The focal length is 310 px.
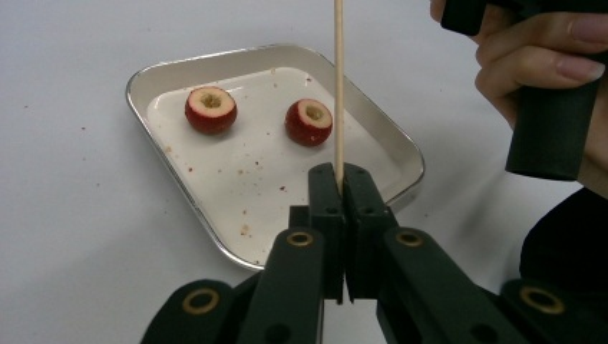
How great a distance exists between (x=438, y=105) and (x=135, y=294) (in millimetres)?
282

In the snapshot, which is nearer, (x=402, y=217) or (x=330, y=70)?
(x=402, y=217)

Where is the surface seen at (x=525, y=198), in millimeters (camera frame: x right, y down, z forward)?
(175, 21, 245)

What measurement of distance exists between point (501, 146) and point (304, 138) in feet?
0.648

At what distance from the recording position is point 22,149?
6.10 inches

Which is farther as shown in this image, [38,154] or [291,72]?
[291,72]

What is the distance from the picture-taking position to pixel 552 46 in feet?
0.364

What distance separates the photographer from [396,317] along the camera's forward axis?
0.061 m

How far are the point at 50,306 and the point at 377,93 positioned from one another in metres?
0.258

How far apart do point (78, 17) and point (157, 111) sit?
0.111 meters

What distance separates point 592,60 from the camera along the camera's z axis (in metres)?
0.108

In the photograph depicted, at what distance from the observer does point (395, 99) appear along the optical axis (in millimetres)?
280

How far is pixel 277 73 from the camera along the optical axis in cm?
24.7

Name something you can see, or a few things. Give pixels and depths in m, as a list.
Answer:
- tray (178, 68): 0.200 m

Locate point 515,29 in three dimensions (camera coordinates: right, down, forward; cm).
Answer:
(8.3, -5.6, 12.2)

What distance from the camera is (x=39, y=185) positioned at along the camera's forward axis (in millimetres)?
147

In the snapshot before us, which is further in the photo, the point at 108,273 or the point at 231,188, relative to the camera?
the point at 231,188

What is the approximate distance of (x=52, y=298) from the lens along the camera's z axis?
0.400 ft
